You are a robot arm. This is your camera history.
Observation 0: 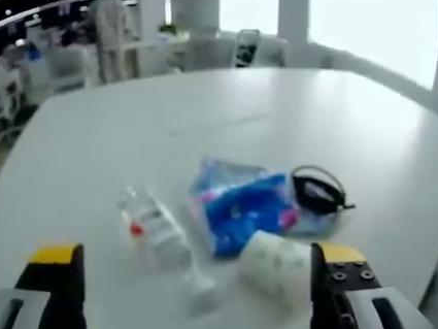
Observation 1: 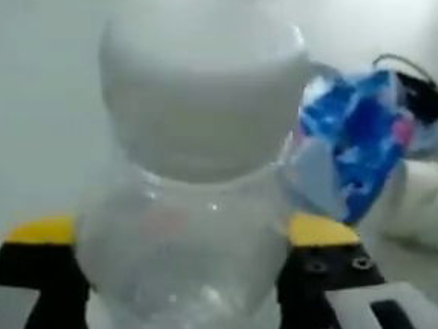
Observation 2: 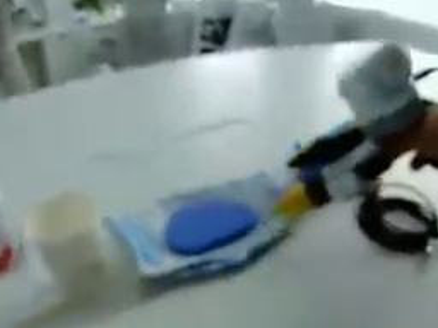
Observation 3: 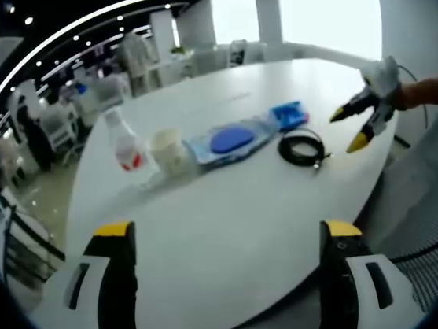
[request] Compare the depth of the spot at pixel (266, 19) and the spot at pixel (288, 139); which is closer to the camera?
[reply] the spot at pixel (288, 139)
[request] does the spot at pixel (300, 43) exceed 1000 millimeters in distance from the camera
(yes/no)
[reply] yes
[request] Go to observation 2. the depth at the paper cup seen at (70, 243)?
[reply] 266 millimeters
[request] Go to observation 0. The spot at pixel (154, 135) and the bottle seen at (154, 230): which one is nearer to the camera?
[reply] the bottle seen at (154, 230)
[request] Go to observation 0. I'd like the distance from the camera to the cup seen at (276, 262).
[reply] 191 millimeters
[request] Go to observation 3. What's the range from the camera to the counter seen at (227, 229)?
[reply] 240 millimeters
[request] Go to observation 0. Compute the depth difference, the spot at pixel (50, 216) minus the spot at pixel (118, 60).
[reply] -1881 millimeters
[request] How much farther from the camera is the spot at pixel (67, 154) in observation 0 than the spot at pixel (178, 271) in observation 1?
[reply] 322 millimeters
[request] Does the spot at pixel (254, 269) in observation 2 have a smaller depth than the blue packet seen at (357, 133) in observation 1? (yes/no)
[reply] no
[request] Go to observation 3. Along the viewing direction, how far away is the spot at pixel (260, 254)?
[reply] 202 millimeters
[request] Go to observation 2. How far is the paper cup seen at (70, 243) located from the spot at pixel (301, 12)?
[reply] 3087 millimeters
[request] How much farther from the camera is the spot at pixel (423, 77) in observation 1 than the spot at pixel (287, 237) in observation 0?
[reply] 92 millimeters
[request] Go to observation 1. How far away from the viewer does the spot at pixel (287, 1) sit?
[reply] 468 millimeters
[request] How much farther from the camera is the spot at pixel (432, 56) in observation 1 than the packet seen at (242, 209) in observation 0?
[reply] 139 millimeters
